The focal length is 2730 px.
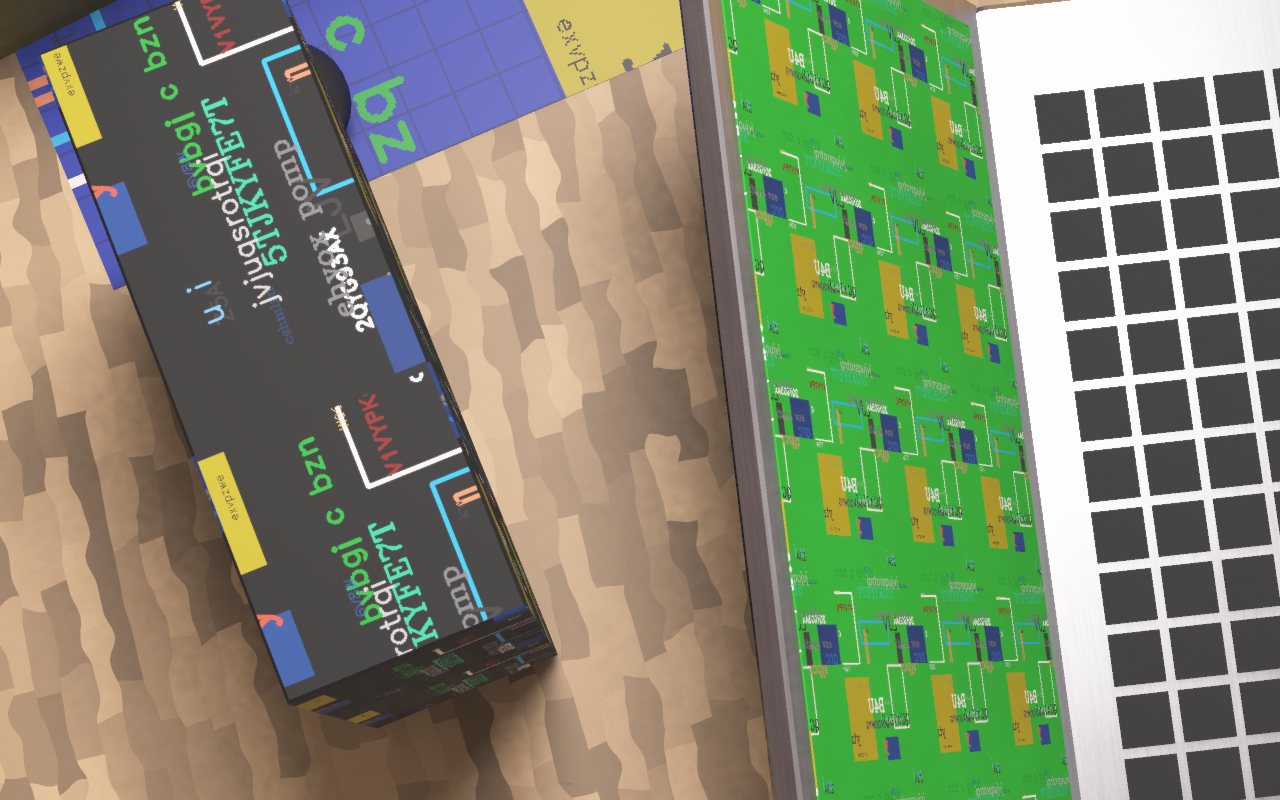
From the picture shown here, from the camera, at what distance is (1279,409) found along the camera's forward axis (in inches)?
33.32

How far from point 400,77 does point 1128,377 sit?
0.250 meters

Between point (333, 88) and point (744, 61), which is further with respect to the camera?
point (333, 88)

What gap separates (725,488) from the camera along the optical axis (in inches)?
33.72

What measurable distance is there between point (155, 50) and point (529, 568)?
0.252 meters

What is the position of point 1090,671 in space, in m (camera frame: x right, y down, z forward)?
(0.138, 0.083, 0.836)

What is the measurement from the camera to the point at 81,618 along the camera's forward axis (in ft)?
2.793

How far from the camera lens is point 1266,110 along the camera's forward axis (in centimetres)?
86.0

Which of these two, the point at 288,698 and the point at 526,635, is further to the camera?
the point at 526,635

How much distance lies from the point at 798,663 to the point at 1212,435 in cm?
23.2

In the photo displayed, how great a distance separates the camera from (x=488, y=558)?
0.641 m

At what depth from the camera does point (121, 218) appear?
65.3cm

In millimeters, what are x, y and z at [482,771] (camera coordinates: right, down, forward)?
(-49, 115, 844)

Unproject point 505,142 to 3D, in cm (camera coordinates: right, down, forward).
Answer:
(-4.3, -8.2, 87.3)

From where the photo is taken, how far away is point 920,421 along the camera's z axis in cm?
76.4

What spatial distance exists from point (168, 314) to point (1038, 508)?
30.7 centimetres

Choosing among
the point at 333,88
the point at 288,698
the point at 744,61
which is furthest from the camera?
the point at 333,88

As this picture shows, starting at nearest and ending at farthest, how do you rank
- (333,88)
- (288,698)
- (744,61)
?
1. (288,698)
2. (744,61)
3. (333,88)

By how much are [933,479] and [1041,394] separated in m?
0.096

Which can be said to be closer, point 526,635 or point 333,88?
point 526,635

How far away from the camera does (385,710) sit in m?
0.783

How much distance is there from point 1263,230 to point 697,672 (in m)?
0.225

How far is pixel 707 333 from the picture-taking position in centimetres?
86.4
